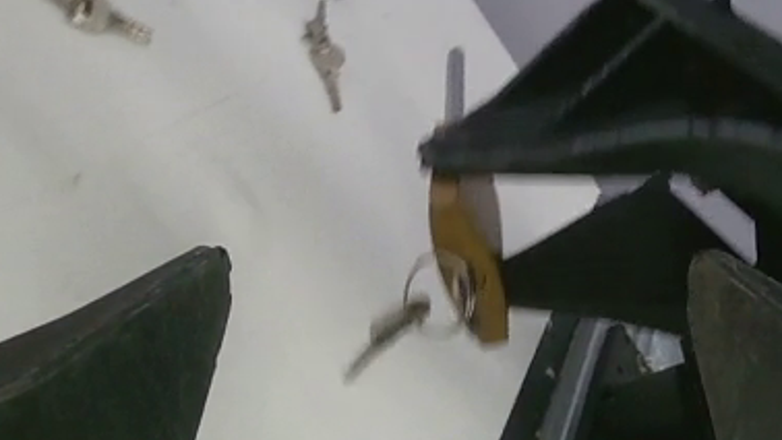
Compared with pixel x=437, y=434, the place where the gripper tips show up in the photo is higher.
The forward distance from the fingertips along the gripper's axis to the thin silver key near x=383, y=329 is 12.0 cm.
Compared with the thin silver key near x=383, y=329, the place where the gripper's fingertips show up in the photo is higher.
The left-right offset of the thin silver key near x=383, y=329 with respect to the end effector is 4.3 cm left.
